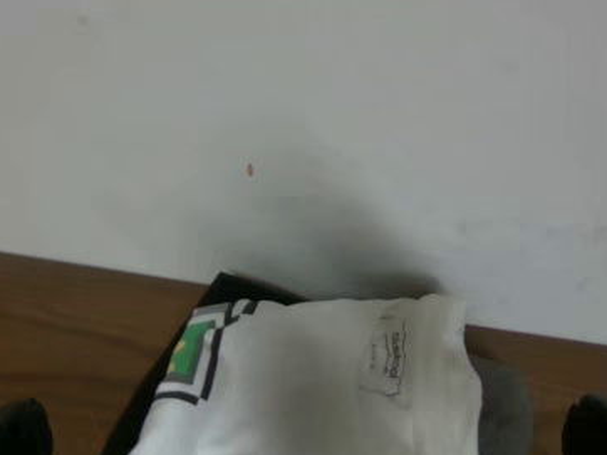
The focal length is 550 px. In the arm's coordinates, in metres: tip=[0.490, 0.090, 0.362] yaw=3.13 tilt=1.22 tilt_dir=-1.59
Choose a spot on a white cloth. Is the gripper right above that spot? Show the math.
White cloth: pixel (322, 440)
Where the gripper would land: below the image
Gap right in the image ~ 0.012 m
Gap up in the image ~ 0.102 m
Image right, in the arm's axes = (cos(yaw), sin(yaw)) = (cos(3.13), sin(3.13)) = (-1.000, 0.012)
Image up, in the arm's axes = (-sin(yaw), cos(yaw)) = (-0.012, -1.000)
Move = gap right * image right + gap up * image up = 0.012 * (-1.000, 0.012) + 0.102 * (-0.012, -1.000) = (-0.013, -0.102) m
Goal = tip + move = (0.490, 0.090) + (-0.013, -0.102) = (0.477, -0.012) m
Distance to move = sqrt((-0.013)**2 + (-0.102)**2) = 0.103 m
Lined up (within 0.02 m)? 0.103 >= 0.02, so no
